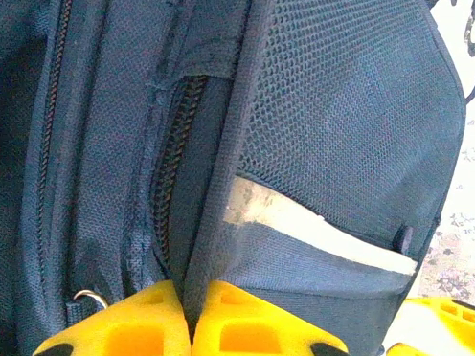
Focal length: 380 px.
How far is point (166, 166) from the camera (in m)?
0.082
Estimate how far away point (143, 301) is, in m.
0.079
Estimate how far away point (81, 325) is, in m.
0.069
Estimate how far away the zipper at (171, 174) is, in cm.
8.5
